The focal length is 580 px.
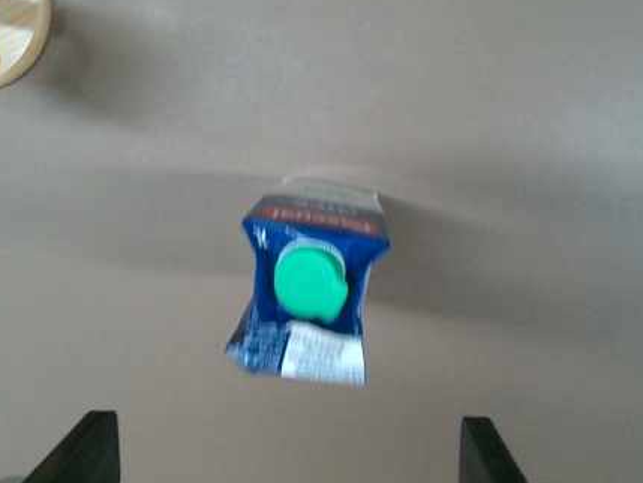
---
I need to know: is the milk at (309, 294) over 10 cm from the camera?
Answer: yes
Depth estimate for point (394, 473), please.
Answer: approx. 50.3 cm
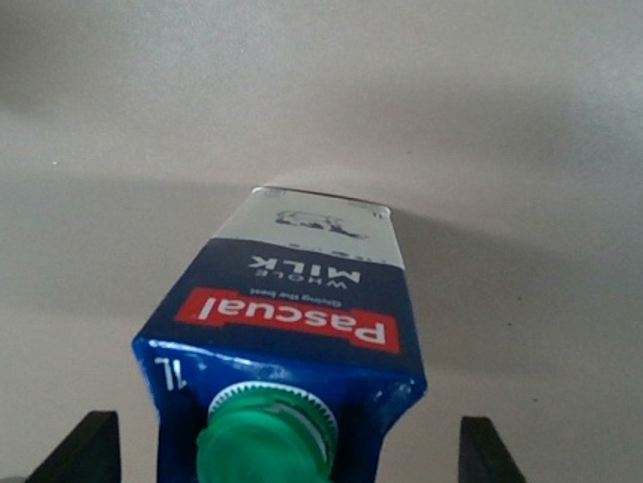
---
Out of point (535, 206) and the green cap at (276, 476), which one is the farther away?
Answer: point (535, 206)
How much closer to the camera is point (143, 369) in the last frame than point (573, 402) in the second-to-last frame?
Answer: 34.7 cm
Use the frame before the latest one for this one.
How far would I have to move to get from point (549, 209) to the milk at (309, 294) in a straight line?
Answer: approx. 26.8 cm
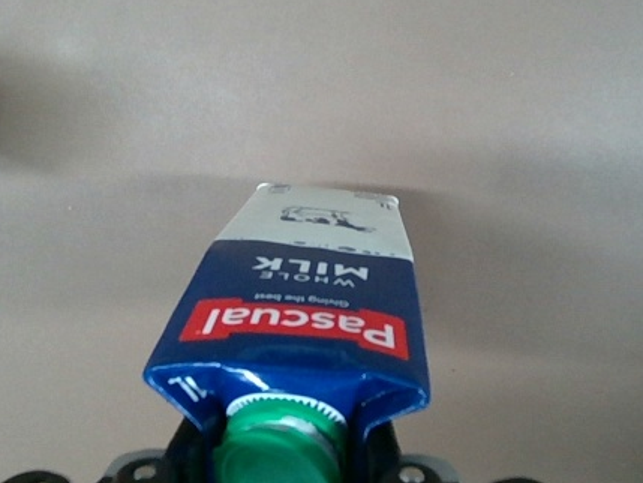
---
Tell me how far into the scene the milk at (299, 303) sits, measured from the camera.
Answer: approx. 16.0 cm
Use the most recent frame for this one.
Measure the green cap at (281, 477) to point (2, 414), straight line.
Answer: approx. 41.2 cm
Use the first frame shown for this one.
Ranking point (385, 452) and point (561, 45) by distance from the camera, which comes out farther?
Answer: point (385, 452)
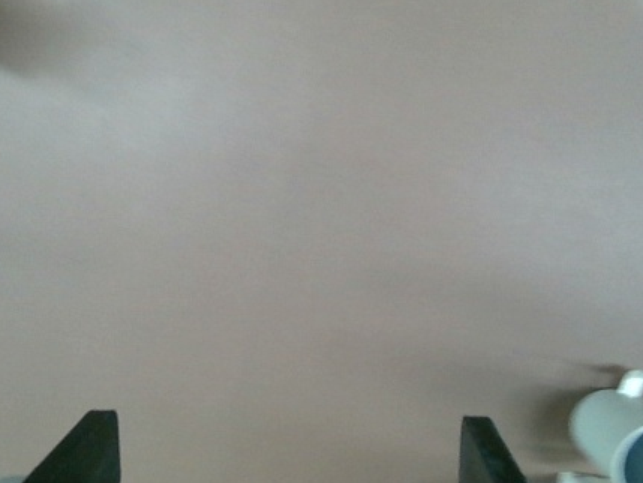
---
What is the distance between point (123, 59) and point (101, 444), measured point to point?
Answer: approx. 50.2 cm
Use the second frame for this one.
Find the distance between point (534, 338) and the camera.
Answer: approx. 33.2 cm
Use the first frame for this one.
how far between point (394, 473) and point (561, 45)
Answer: approx. 37.2 cm
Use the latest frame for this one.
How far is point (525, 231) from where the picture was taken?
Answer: approx. 58.7 cm
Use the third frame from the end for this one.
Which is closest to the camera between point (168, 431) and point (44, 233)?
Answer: point (168, 431)
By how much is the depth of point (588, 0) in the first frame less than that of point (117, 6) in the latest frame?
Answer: 14.1 cm
